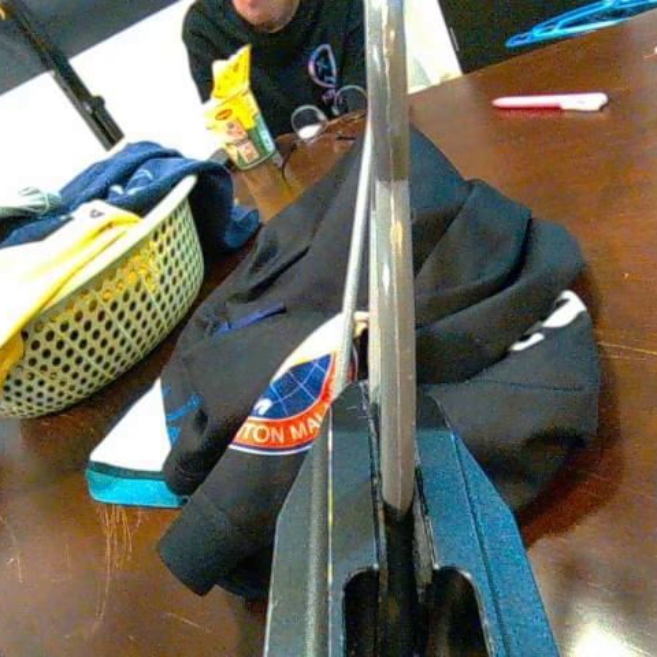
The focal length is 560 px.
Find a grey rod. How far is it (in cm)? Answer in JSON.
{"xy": [388, 304], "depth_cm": 7.0}
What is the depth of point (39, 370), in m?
0.358
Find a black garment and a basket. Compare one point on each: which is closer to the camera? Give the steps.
Black garment: at (215, 30), depth ~ 100.8 cm
Basket: at (108, 318), depth ~ 38.4 cm
Depths: 38.4 < 100.8
Closer to the camera: basket
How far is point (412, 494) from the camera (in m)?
0.075
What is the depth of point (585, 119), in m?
0.403
